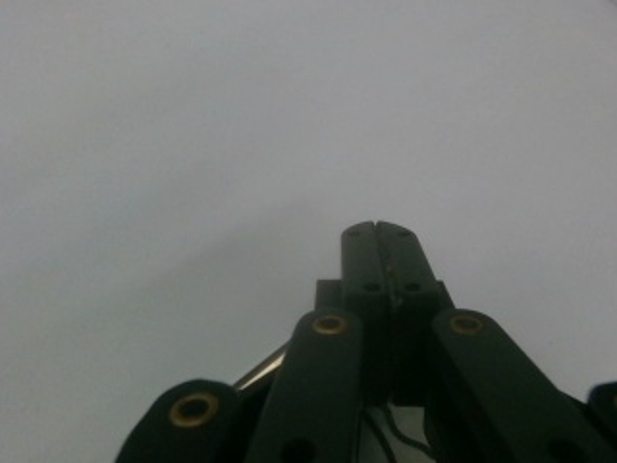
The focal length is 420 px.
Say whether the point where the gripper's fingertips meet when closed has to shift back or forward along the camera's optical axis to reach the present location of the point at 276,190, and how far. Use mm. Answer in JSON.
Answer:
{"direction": "forward", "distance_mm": 38}

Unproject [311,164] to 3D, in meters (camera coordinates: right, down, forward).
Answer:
(0.001, -0.025, 0.157)

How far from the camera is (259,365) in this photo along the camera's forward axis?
0.11 meters

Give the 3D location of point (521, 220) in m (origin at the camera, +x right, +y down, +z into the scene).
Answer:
(0.083, -0.004, 0.157)

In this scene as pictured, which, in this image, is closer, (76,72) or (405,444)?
(405,444)

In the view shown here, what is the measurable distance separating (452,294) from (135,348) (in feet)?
0.34

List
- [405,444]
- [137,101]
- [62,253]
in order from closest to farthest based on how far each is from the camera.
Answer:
[405,444] < [62,253] < [137,101]

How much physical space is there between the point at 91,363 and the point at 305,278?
0.07 m

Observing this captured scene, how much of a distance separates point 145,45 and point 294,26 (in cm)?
6.2

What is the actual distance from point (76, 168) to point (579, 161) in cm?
19.7

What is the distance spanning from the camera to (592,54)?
0.20 meters

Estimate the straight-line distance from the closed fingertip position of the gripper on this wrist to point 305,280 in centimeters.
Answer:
3.2

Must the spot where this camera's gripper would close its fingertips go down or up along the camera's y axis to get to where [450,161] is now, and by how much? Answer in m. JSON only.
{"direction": "up", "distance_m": 0.036}

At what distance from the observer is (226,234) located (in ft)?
0.47

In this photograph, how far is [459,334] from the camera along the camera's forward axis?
65 millimetres

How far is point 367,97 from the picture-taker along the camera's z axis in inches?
6.83

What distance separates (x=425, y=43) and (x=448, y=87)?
0.03m

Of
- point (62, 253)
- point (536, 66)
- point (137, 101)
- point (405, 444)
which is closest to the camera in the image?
point (405, 444)

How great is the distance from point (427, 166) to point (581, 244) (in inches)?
2.63

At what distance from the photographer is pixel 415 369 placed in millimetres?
76

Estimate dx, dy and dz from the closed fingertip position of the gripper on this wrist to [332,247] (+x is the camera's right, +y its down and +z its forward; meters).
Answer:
(-0.008, -0.002, 0.032)

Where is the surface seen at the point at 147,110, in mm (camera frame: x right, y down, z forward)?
(-59, -45, 158)

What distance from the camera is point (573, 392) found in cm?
13.1

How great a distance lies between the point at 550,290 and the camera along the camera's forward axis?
0.15 m

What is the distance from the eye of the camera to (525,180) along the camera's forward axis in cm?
16.5

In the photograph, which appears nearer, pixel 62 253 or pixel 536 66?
pixel 62 253
